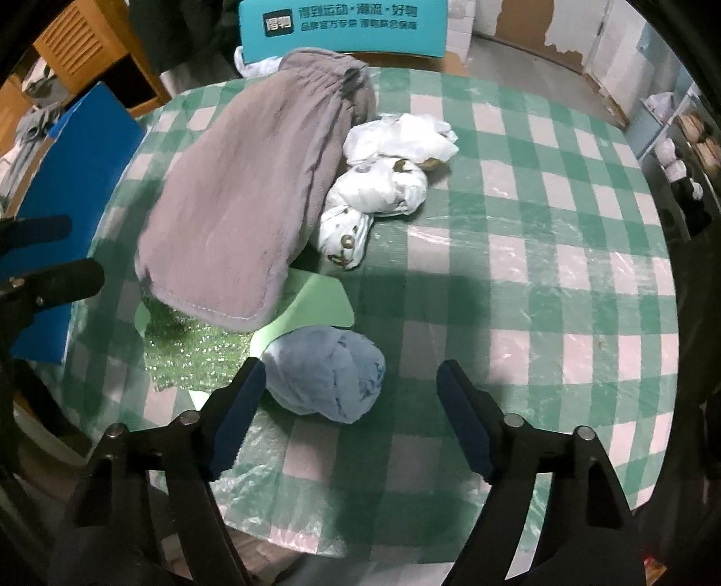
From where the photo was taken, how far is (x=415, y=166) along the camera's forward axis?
15.8 cm

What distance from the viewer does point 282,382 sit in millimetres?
120

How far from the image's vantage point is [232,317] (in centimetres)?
12.8

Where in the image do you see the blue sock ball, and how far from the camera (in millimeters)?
(326, 371), 110 millimeters

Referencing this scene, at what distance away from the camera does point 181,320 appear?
5.87 inches

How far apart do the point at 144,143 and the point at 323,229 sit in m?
0.265

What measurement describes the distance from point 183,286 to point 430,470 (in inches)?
6.66

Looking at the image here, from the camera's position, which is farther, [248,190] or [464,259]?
[464,259]

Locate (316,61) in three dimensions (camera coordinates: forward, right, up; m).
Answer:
(0.154, -0.025, 0.171)

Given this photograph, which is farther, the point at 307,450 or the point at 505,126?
the point at 505,126

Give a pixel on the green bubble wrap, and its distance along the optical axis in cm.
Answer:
(198, 352), 14.9 cm

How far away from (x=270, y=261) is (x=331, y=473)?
0.396 ft

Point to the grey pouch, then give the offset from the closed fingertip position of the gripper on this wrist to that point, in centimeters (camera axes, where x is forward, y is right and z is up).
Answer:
[253, 193], offset (0.9, -5.3, 9.0)

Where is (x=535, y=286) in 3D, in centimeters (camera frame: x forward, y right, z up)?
(16.3, 13.0, 0.4)

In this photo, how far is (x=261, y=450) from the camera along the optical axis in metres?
0.141

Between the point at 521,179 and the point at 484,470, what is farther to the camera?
the point at 521,179

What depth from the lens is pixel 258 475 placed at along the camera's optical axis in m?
0.134

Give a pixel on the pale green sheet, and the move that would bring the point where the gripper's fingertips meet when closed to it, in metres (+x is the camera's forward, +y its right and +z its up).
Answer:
[315,302], offset (0.045, -0.022, 0.030)

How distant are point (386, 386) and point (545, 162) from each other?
23.0cm

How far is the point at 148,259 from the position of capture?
0.130 metres

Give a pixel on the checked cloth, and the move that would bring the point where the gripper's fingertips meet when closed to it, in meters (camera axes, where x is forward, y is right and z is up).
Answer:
[540, 235], offset (0.042, 0.144, 0.079)

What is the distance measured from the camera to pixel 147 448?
0.187 ft
